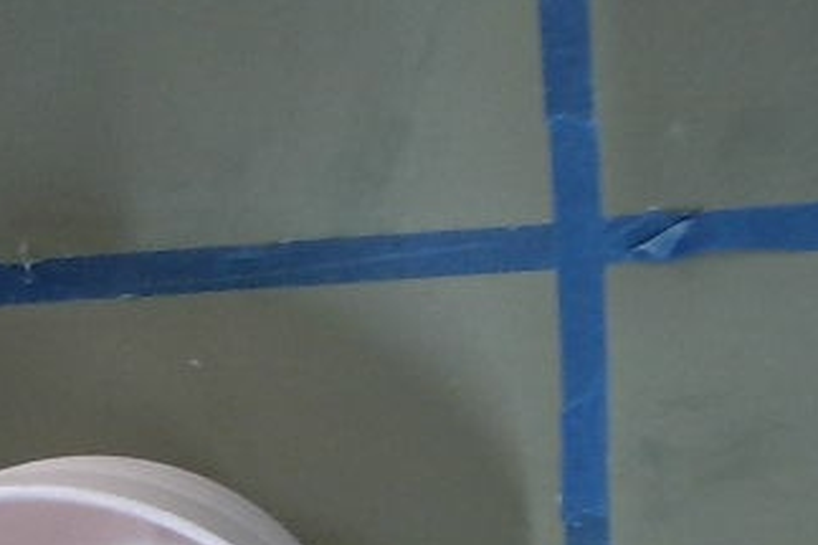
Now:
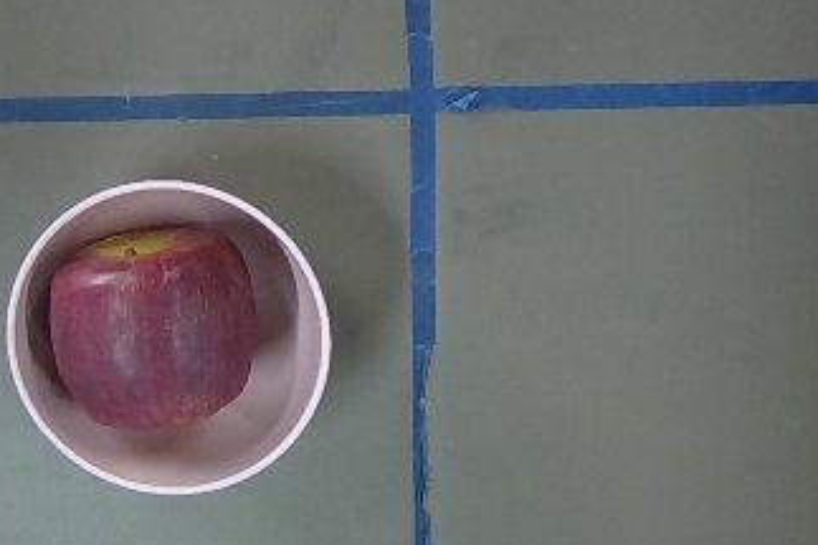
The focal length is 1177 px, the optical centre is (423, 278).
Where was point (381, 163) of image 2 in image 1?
[495, 364]
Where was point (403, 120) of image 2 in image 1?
[544, 281]
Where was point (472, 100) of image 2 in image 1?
[678, 238]
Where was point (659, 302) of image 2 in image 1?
out of view
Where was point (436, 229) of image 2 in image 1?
[612, 476]
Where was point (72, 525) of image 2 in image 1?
out of view
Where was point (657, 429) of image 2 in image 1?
out of view
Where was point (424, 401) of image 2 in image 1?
out of view
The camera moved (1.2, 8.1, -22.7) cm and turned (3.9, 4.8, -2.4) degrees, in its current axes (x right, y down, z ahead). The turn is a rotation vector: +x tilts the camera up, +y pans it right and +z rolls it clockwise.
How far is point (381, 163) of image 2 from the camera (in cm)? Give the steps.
Same point in image 1: (495, 364)
Lens distortion: small
Corrected for the turn = (495, 364) rotated by (-3.9, -4.8, 2.4) degrees = (391, 446)
Shift in y = 446 − 163 = 283 px
Pixels from centre = 446 − 278 = 168 px
Depth = (focal length × move down − pixels from centre × move ahead) ÷ shift = (1177 × 8.1 − 168 × (-22.7)) ÷ 283 = (9533.7 − (-3813.6)) ÷ 283 = 13347.3 ÷ 283 = 47.2 cm
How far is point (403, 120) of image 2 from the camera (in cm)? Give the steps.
Same point in image 1: (544, 281)
Lens distortion: small
Corrected for the turn = (544, 281) rotated by (-3.9, -4.8, 2.4) degrees = (443, 364)
Shift in y = 364 − 120 = 244 px
Pixels from centre = 364 − 278 = 86 px
Depth = (focal length × move down − pixels from centre × move ahead) ÷ shift = (1177 × 8.1 − 86 × (-22.7)) ÷ 244 = (9533.7 − (-1952.2)) ÷ 244 = 11485.9 ÷ 244 = 47.1 cm
